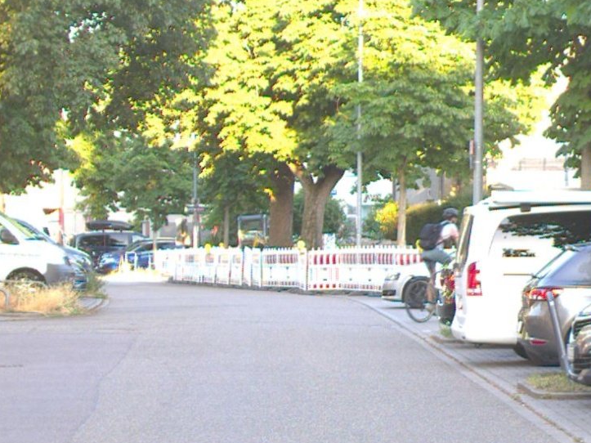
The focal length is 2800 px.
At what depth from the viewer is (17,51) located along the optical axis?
5076 centimetres

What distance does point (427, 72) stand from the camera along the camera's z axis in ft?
229

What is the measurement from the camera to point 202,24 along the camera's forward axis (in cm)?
5136

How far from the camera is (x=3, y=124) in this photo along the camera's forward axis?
64259mm

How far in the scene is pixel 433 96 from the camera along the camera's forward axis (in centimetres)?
6950

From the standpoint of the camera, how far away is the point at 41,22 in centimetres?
4761

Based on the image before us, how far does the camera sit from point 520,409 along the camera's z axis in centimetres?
2499

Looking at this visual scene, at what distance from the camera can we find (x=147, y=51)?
55144mm
